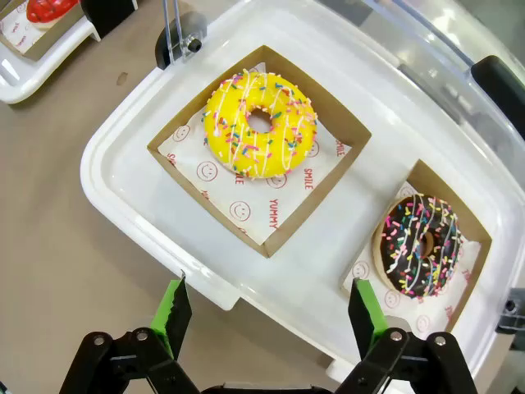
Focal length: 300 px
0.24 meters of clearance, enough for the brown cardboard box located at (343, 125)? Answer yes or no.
yes
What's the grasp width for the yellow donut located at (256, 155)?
0.092 meters
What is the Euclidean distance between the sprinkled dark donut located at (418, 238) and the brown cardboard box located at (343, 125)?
0.119 meters
